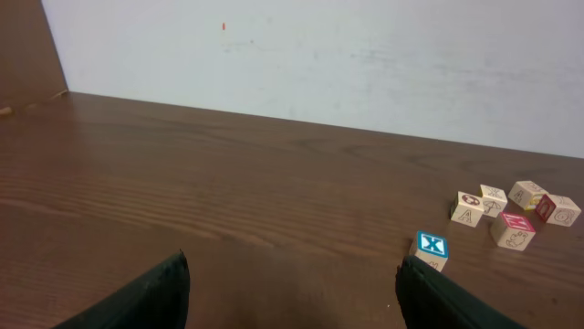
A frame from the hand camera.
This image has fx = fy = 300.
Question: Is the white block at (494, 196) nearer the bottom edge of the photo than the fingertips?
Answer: no

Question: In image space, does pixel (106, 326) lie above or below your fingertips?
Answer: below

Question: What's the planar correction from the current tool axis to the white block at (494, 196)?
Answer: 26.3 cm right, then 13.5 cm down

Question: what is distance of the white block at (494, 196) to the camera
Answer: 38.5 cm

